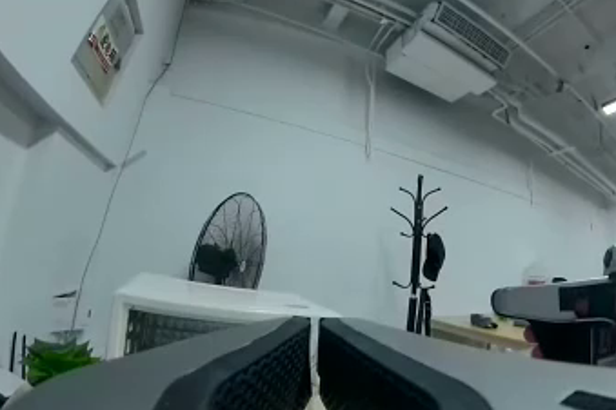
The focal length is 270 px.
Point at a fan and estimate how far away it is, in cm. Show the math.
Location: (231, 242)
Edge pixels: (201, 233), (263, 244)
Span in pixels = √((263 − 201)² + (244 − 233)²) = 63 px
Physical span ≈ 35.0 cm
Distance from the camera = focal length × physical span ÷ span in pixels = 270 × 35.0 ÷ 63 = 150.0 cm
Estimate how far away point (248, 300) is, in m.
0.55
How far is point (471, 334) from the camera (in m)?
1.62
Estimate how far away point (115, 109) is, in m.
1.36
